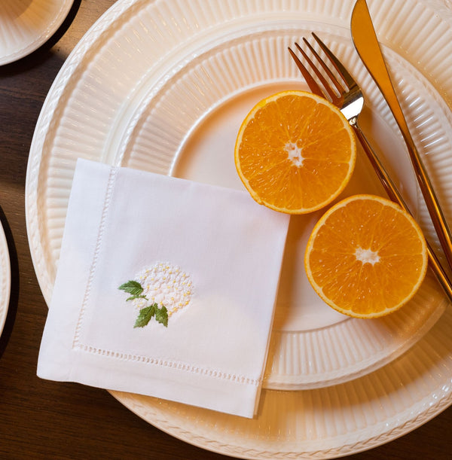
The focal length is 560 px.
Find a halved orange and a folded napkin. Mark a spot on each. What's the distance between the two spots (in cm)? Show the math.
Halved orange: pixel (295, 151), depth ≈ 32.6 cm
Folded napkin: pixel (164, 288), depth ≈ 33.8 cm
Gap in the image plane ≈ 11.2 cm
Depth gap = 33.8 − 32.6 = 1.2 cm
Distance = √(gap in the image plane² + depth gap²) = √(11.2² + 1.2²) = 11.3 cm
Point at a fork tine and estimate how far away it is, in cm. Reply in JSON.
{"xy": [318, 75], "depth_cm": 34.4}
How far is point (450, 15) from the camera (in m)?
0.344
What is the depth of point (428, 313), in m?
0.338
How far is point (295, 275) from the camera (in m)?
0.348
